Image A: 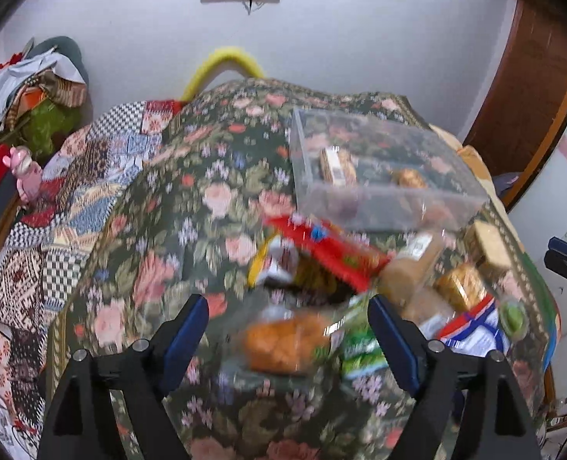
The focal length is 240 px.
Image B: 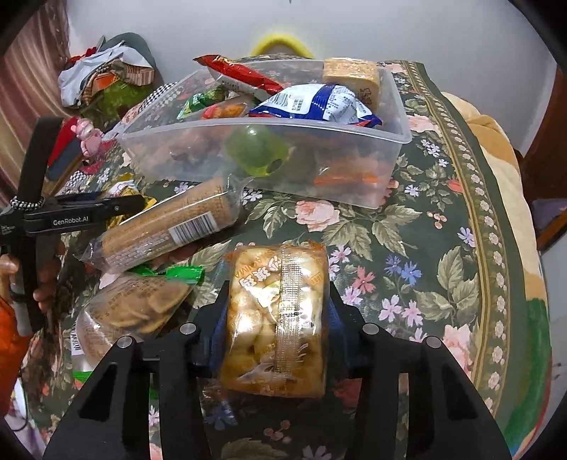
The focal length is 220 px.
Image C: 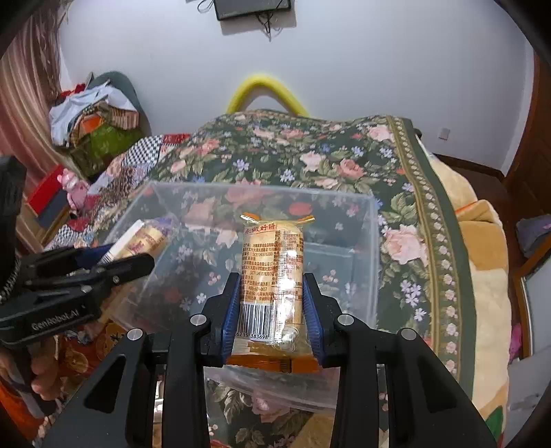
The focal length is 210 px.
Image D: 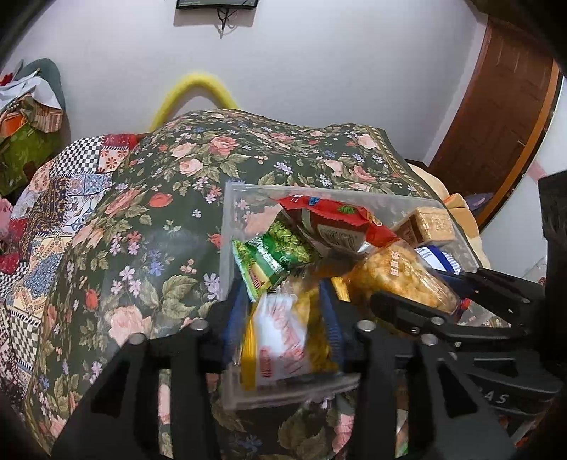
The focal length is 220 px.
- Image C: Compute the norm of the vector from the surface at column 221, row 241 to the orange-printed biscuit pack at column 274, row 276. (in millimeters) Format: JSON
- {"result_mm": 158}
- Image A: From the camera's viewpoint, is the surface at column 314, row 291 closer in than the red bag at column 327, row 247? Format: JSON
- {"result": false}
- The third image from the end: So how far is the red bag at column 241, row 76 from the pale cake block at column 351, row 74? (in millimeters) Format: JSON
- {"result_mm": 101}
